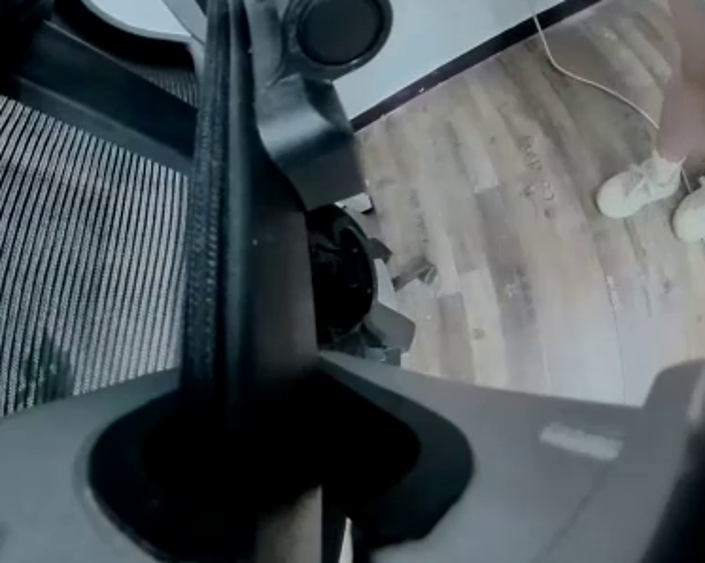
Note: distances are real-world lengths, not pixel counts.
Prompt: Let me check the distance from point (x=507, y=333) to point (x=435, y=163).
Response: It comes to 0.634 m.

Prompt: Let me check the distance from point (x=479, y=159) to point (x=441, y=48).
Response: It comes to 0.432 m.

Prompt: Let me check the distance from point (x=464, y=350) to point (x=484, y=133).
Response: It comes to 0.743 m.

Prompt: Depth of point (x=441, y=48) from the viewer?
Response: About 0.865 m.

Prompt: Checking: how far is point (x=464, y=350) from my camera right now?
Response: Approximately 0.986 m.

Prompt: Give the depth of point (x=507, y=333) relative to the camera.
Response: 0.922 m, roughly.

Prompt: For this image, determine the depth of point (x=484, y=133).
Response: Roughly 0.958 m from the viewpoint.

